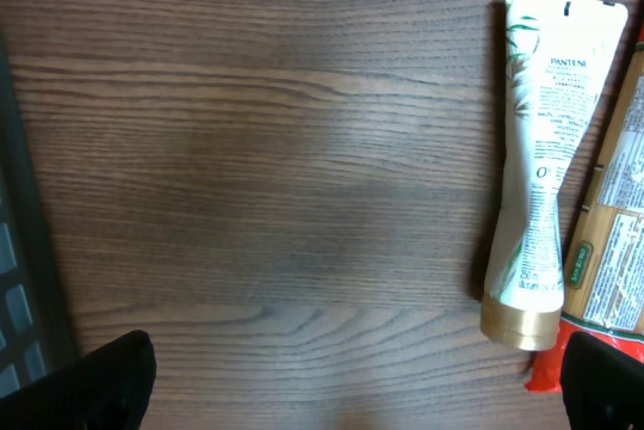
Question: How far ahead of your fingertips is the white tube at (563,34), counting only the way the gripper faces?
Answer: 17.6 cm.

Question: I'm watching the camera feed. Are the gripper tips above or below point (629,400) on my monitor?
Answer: Above.

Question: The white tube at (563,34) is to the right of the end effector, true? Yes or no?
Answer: Yes.

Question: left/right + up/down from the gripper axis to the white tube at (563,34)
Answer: 12.3 cm right / 6.9 cm up.

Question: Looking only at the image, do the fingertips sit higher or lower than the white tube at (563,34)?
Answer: Lower.

